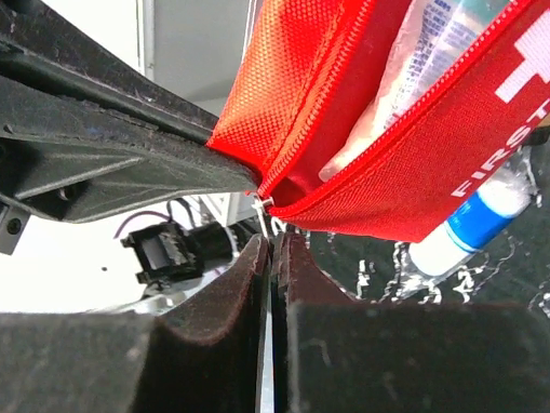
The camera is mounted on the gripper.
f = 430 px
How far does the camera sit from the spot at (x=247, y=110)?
0.12 m.
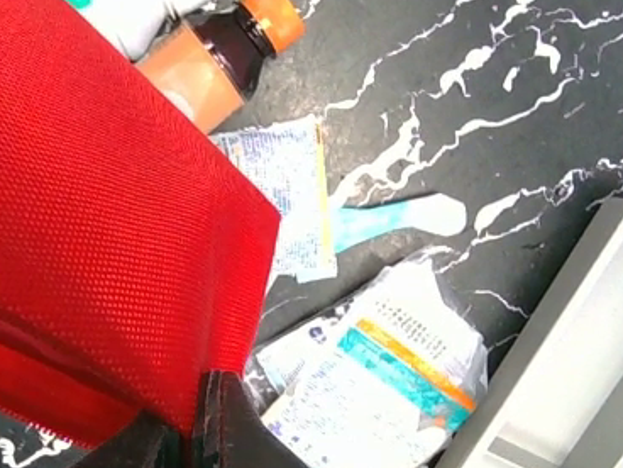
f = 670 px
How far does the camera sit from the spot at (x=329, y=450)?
0.34 m.
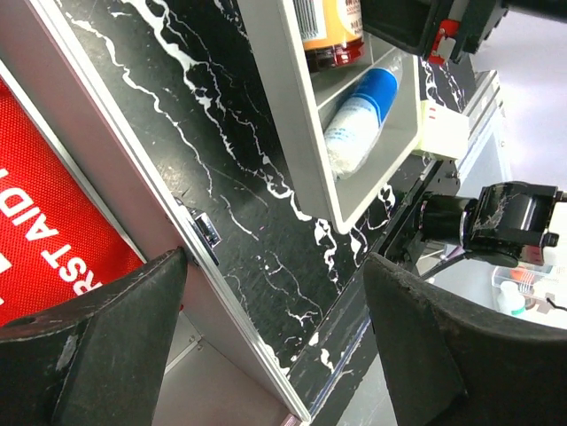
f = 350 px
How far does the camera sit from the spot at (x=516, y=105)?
0.57 m.
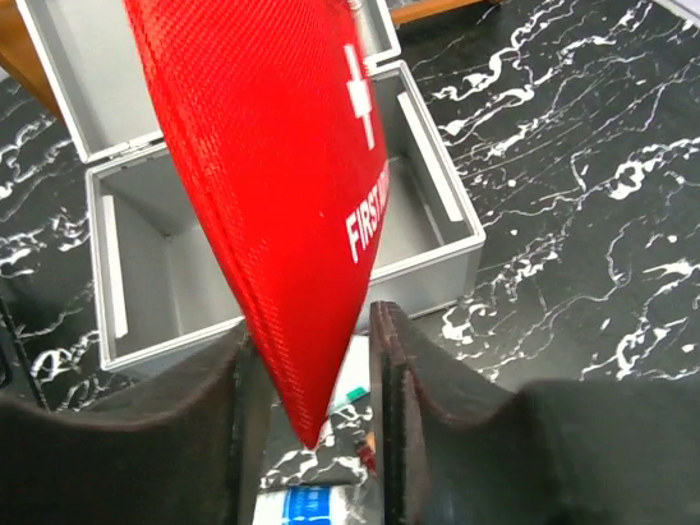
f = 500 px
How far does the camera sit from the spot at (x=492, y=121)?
0.48 m.
